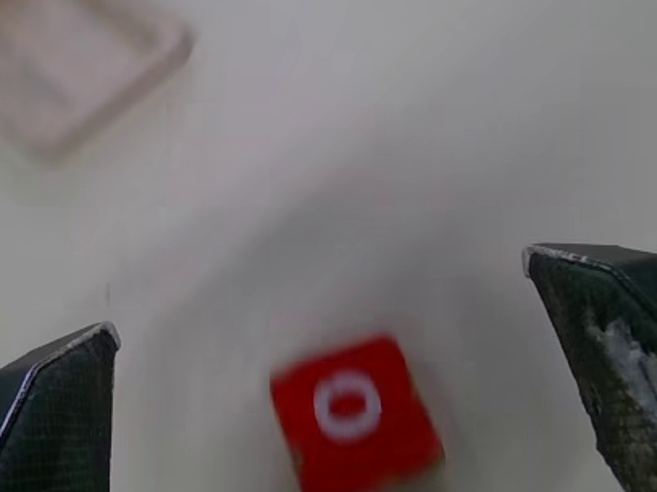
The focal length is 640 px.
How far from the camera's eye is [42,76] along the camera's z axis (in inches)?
6.92

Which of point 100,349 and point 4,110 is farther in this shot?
point 4,110

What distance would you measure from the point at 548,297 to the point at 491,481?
0.045 metres

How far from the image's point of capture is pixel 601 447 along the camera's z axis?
0.088 m

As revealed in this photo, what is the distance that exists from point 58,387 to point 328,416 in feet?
0.209

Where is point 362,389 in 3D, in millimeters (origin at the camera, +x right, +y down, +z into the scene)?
(7, 30, 131)

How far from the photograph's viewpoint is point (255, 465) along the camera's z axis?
12.6cm

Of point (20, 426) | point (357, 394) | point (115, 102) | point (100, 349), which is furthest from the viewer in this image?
point (115, 102)

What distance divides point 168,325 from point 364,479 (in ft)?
0.186

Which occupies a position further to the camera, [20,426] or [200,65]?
[200,65]

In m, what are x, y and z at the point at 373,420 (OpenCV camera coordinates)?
(0.009, 0.035, 0.127)

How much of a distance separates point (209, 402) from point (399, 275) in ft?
0.177

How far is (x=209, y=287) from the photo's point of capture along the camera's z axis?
151 millimetres

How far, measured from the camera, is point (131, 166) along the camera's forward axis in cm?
16.8

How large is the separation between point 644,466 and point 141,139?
142 mm

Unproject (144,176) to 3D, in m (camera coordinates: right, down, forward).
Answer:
(-0.049, -0.018, 0.167)

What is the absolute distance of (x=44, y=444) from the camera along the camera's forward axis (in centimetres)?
7.0

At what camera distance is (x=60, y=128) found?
0.170m

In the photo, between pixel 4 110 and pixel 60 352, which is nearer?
pixel 60 352

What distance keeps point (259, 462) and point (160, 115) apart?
101mm

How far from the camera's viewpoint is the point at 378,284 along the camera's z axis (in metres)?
0.153

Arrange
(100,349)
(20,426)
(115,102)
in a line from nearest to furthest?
1. (20,426)
2. (100,349)
3. (115,102)

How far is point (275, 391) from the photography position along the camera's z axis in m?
0.132
